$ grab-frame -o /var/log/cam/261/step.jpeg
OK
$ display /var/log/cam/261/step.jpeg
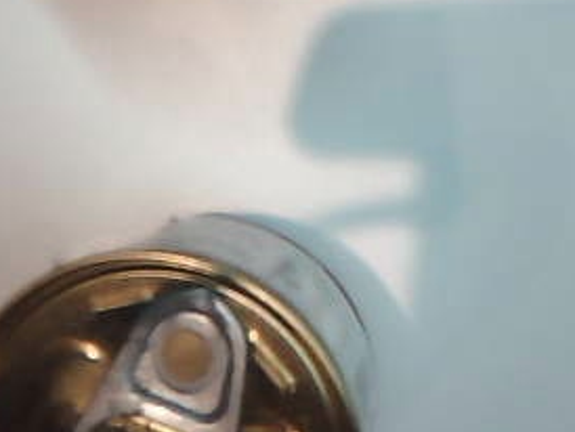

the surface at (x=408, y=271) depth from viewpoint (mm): 155
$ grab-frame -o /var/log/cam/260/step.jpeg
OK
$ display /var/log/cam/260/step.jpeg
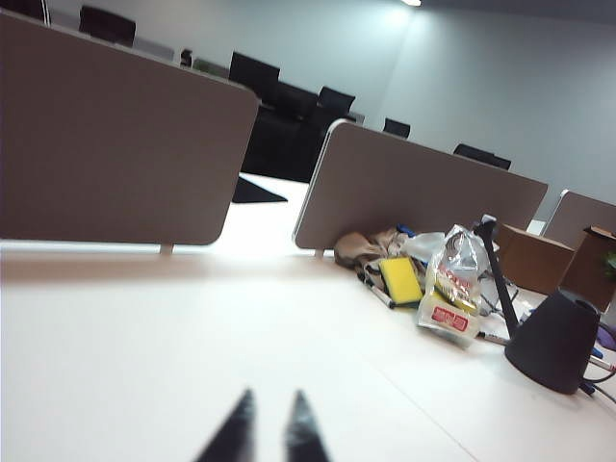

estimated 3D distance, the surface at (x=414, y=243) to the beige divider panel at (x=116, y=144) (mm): 669
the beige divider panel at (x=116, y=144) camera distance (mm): 690
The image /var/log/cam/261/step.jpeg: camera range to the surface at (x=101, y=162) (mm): 160
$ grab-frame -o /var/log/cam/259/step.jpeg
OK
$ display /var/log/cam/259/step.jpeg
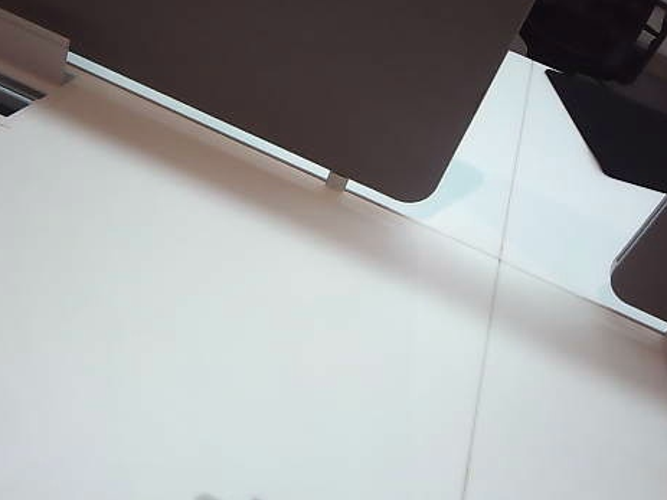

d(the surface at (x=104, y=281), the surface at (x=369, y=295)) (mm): 241
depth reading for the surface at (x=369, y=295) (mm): 621
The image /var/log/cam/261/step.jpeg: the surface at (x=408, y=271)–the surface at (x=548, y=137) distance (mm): 30
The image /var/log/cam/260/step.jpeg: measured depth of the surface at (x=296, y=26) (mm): 4136
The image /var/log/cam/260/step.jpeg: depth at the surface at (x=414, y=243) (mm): 1039
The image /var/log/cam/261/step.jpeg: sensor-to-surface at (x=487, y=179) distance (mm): 151
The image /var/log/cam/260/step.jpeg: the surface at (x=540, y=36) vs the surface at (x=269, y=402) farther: surface at (x=540, y=36)
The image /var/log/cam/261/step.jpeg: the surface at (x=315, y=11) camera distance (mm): 152
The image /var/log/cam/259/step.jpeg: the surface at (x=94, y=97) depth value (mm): 726
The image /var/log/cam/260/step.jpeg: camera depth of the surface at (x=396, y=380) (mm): 695
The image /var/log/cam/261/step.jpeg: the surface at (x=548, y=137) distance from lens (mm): 149
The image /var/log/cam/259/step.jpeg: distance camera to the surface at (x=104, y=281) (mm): 524
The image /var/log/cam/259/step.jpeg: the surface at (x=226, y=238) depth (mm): 616
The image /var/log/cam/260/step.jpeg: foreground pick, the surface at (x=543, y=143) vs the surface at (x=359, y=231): surface at (x=359, y=231)
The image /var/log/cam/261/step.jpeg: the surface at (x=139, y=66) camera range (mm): 157
